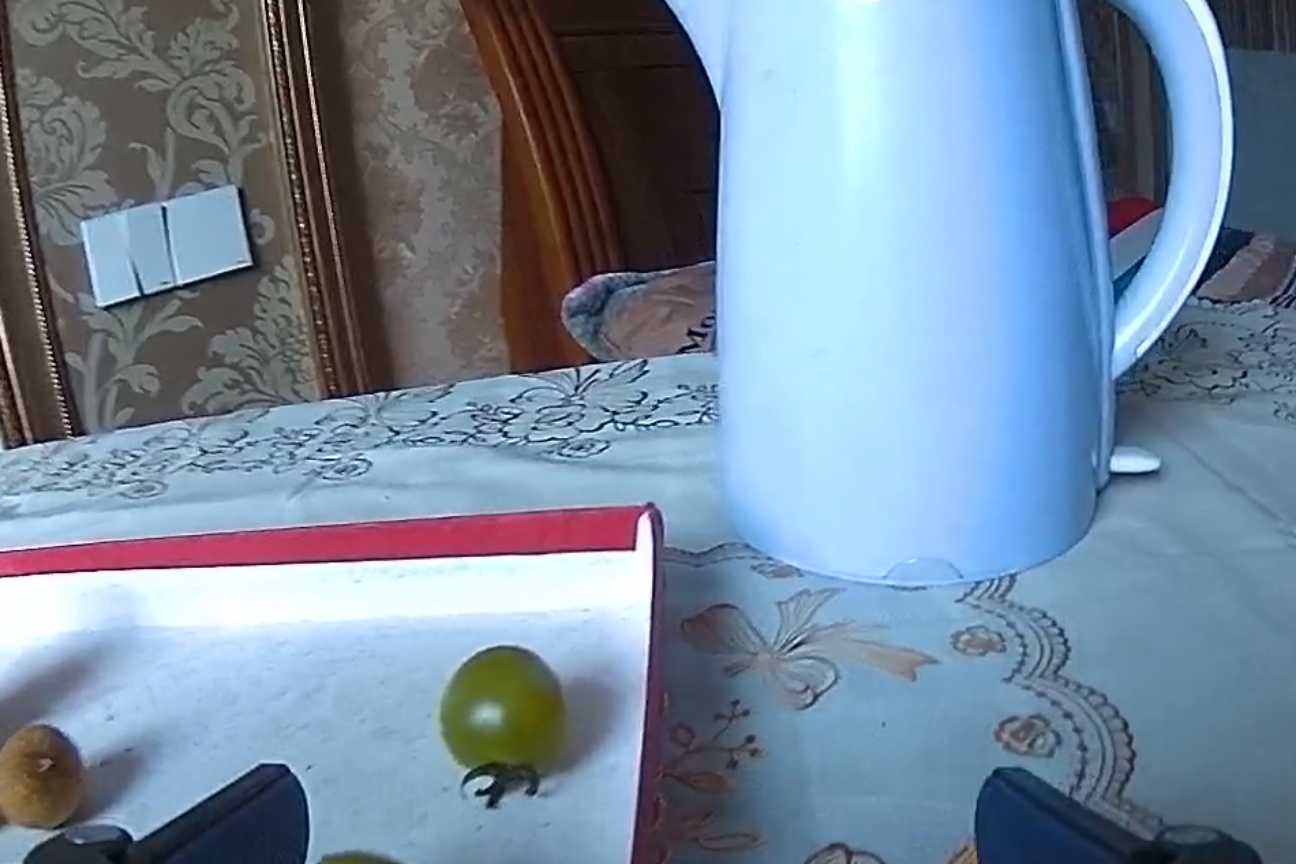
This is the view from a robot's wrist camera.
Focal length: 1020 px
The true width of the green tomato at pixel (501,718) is 0.033 meters.
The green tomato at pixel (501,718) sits 0.250 meters from the camera.
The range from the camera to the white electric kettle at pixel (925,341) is 0.322 meters.
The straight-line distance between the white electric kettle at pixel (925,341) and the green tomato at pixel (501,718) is 0.183 meters.
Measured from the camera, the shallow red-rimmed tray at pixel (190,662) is 0.332 meters away.
